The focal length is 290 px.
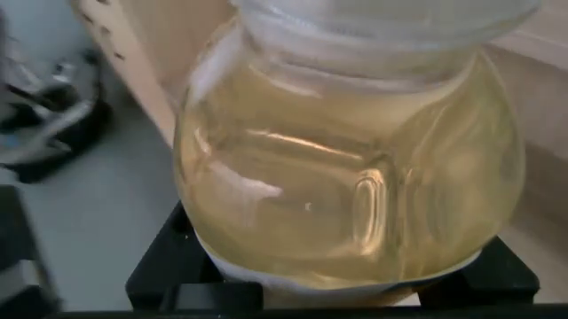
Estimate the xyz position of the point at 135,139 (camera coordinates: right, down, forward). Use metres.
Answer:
(-0.820, -0.105, 1.601)

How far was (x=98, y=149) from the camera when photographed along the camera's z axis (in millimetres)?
1590

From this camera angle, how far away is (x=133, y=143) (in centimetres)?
158.7

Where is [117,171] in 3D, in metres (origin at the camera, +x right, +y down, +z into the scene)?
(-0.847, 0.067, 1.473)

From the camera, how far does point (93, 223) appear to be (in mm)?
1297

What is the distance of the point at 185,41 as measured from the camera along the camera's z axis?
784 millimetres

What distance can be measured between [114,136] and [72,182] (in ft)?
1.066

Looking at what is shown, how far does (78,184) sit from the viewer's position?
4.746 ft

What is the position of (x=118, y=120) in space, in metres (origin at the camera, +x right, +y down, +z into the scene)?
(-0.982, -0.230, 1.718)

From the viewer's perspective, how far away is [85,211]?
1.343 m

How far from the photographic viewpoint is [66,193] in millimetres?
1424

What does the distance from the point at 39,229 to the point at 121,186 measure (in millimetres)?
386

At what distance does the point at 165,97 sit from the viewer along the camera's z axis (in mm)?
781

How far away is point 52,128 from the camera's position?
1426 millimetres

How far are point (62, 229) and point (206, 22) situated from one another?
1172 mm
